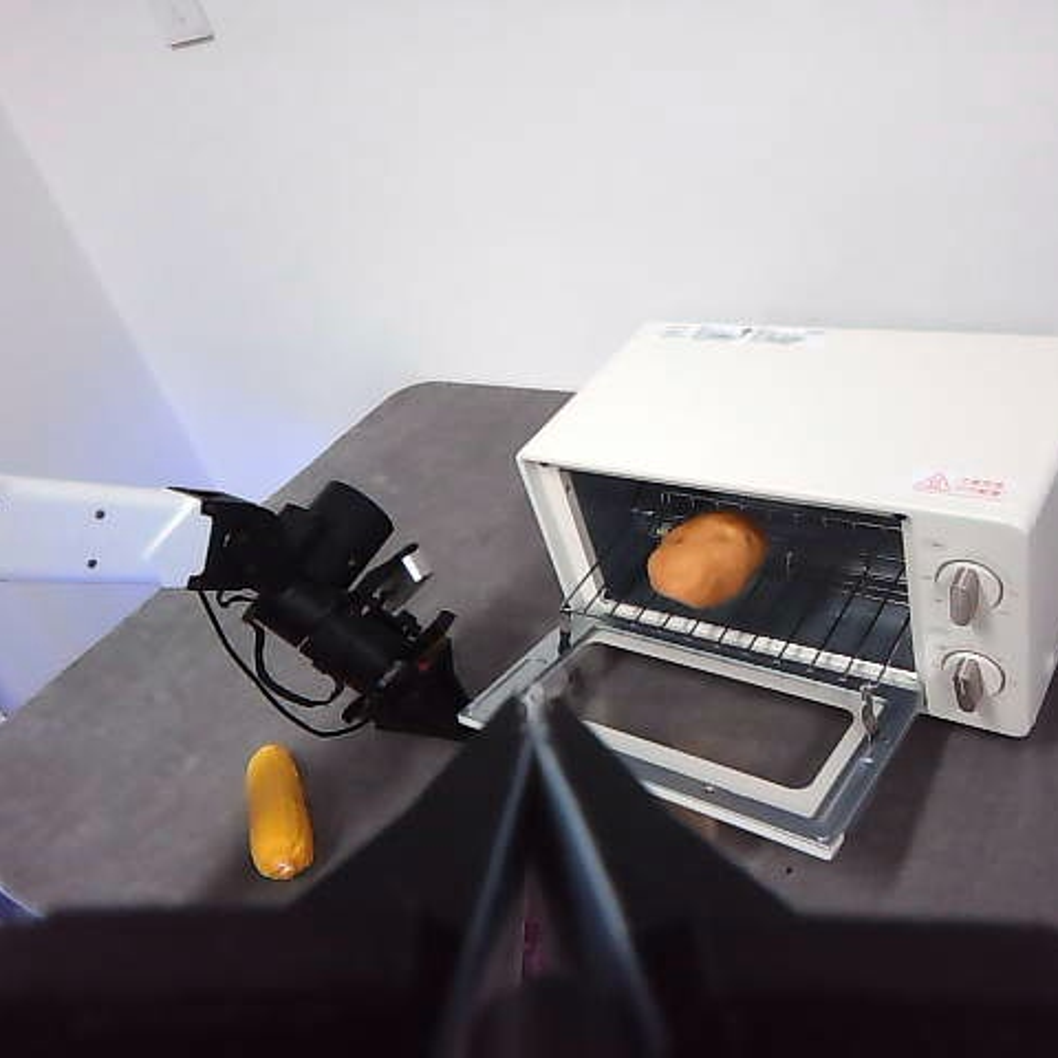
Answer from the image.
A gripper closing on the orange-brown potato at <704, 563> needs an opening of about 7.9 centimetres.
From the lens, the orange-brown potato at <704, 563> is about 70.6 centimetres away.
